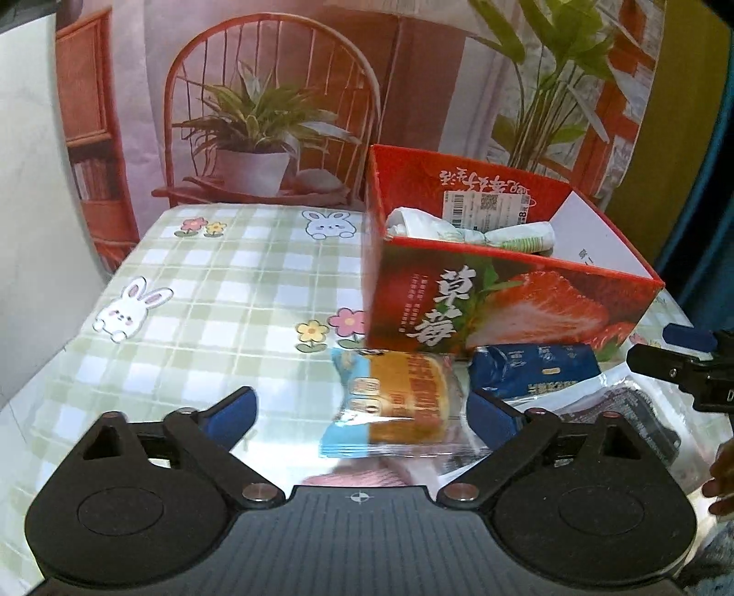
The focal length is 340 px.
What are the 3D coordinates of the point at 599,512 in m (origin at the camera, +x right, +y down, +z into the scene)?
(0.045, 0.038, 0.044)

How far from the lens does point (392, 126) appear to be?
19.61 inches

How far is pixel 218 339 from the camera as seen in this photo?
30.6 centimetres

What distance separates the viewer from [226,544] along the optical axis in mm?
44

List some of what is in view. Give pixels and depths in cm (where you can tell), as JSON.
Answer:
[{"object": "bookshelf", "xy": [92, 137], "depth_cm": 48.9}, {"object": "backdrop", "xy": [413, 82], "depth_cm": 44.4}, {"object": "tablecloth", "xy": [206, 298], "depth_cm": 34.3}, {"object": "red wire chair", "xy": [271, 92]}, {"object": "box", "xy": [504, 302], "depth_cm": 26.1}, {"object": "potted plant", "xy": [257, 137], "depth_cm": 50.3}]

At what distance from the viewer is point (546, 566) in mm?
36

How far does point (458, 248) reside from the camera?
22.8 centimetres

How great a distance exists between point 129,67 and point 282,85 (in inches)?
12.55

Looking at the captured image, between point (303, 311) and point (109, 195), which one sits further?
point (109, 195)

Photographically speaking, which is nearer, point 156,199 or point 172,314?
point 172,314

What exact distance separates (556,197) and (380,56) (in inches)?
13.03

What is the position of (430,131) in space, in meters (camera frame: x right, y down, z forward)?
(0.115, -0.296, 0.508)

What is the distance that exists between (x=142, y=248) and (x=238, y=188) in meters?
0.232

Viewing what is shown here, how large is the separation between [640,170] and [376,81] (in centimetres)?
56.6

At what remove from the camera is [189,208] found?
0.486 meters

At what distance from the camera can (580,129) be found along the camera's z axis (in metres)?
0.470

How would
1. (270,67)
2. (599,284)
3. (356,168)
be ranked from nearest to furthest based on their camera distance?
(599,284), (270,67), (356,168)

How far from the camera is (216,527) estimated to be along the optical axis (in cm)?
4.7
